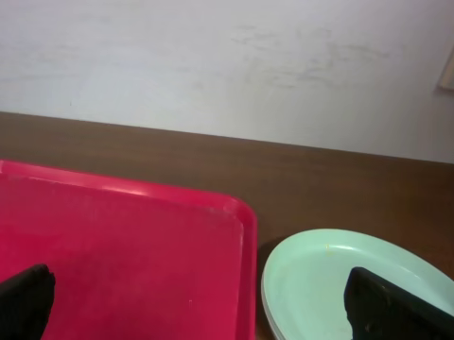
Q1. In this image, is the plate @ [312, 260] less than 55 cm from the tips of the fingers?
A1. Yes.

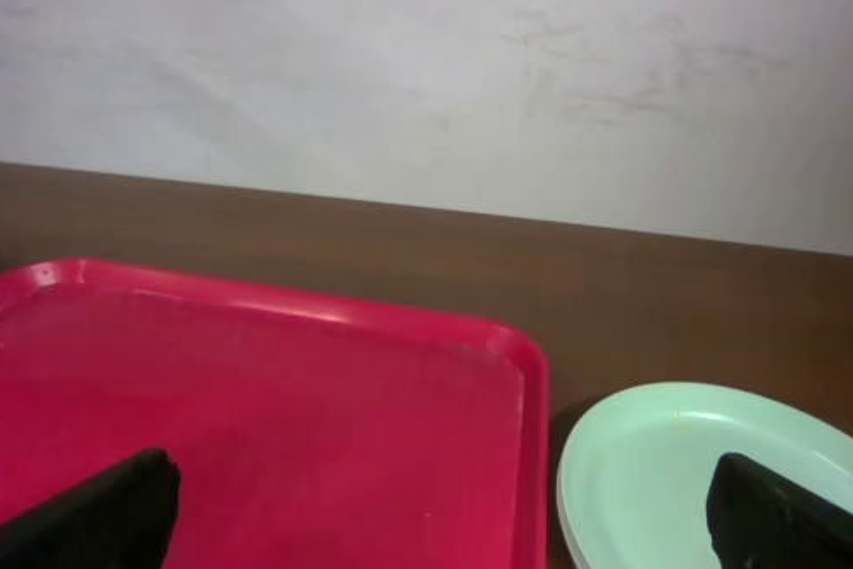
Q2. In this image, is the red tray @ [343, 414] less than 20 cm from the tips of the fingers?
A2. No.

